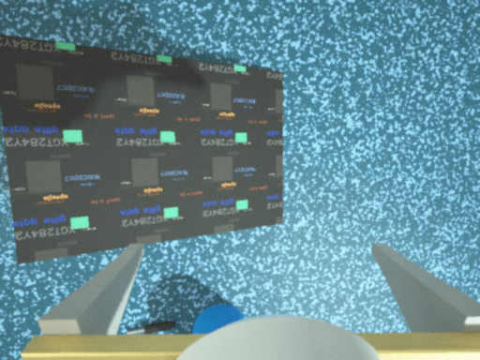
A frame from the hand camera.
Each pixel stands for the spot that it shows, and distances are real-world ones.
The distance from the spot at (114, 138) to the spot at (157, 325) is 7.3 inches.
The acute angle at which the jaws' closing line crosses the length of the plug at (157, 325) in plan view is 6 degrees.
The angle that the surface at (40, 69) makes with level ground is 18 degrees.
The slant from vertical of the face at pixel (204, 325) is 0 degrees.
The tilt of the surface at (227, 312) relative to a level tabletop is 90 degrees.
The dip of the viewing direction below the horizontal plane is 81 degrees.
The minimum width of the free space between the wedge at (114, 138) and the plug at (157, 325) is 3.7 inches.
